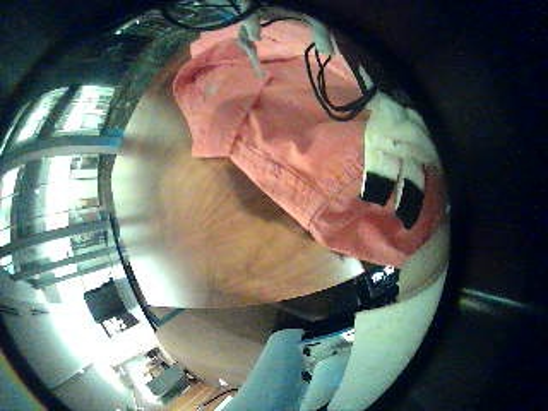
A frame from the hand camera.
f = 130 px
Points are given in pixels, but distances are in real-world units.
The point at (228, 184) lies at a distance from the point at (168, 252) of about 16.7 cm.
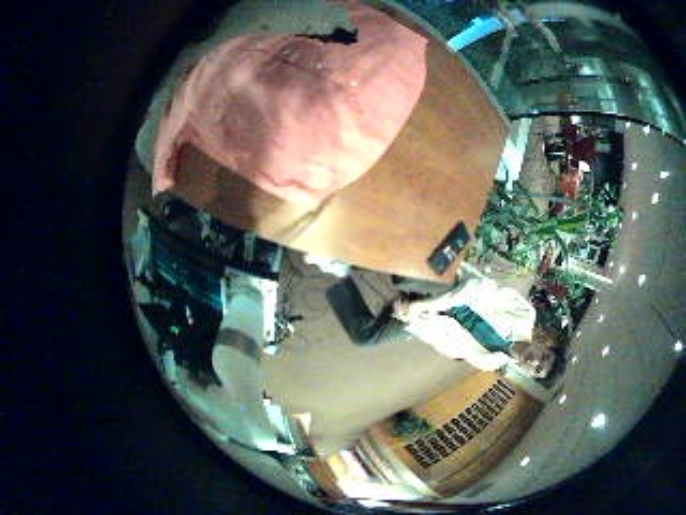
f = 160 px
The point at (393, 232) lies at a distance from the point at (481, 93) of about 50.3 cm.
